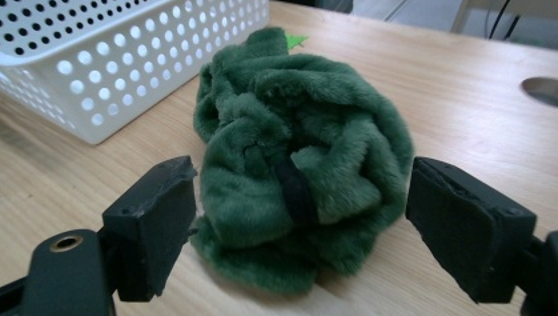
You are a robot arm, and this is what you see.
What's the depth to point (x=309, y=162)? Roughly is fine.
14 centimeters.
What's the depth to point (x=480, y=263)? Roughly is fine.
7 centimeters.
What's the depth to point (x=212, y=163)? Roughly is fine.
16 centimeters.
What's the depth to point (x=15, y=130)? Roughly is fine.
26 centimeters.
